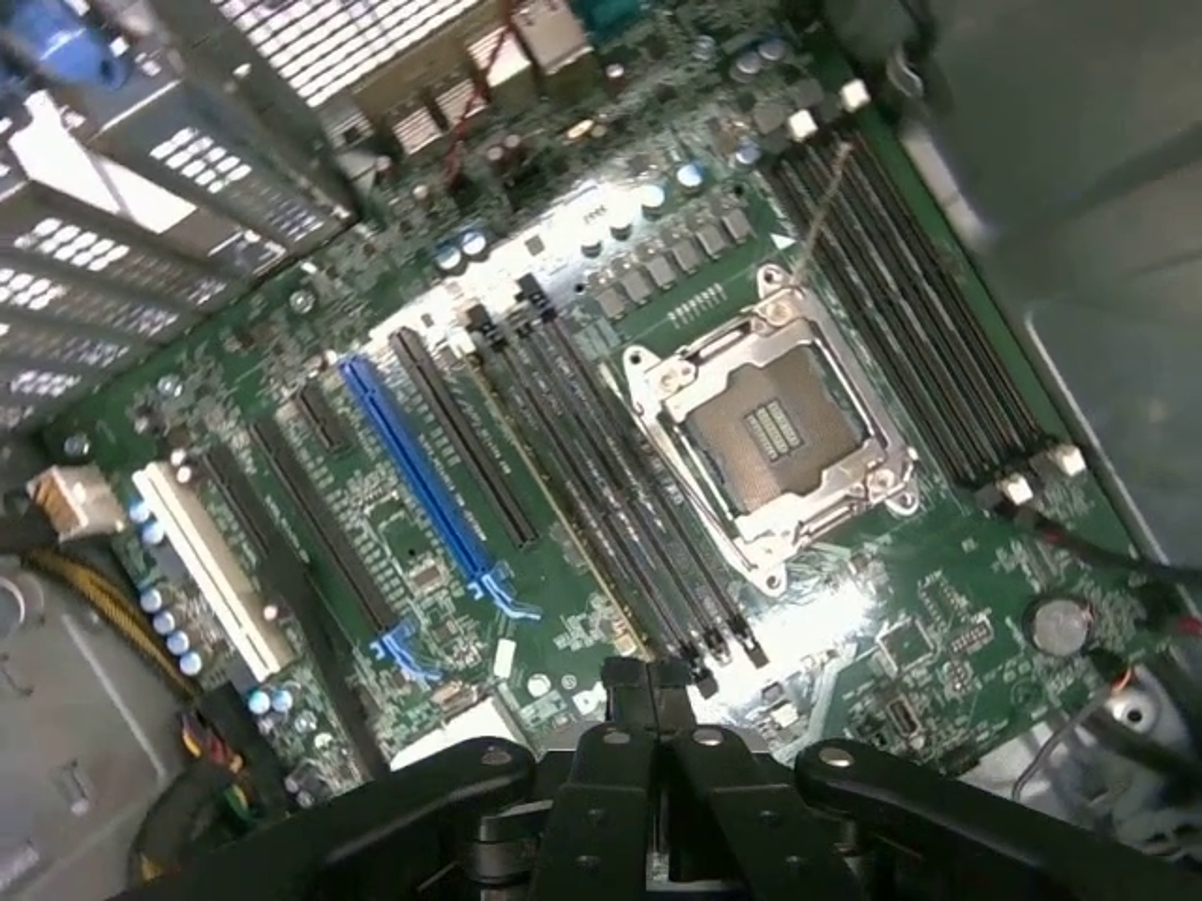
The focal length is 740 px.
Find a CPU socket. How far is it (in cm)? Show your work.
Pixel: (770, 423)
Opposite edges: (680, 485), (863, 372)
Size in the image = sqrt((863 - 680)^2 + (485 - 372)^2) = 215 px
Real size ≈ 7.7 cm
Distance from the camera = focal length * real size / size in the image = 740 * 7.7 / 215 = 26.5 cm
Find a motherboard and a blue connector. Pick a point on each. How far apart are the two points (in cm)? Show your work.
Motherboard: pixel (648, 374), depth ≈ 26.3 cm
Blue connector: pixel (470, 554), depth ≈ 26.4 cm
Difference in the image plane ≈ 9.0 cm
Depth difference = 26.4 - 26.3 = 0.1 cm
Straight-line distance = sqrt(difference in the image plane^2 + depth difference^2) = sqrt(9.0^2 + 0.1^2) = 9.0 cm
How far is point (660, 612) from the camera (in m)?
0.27
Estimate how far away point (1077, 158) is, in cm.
19.6
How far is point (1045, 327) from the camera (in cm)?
25.0
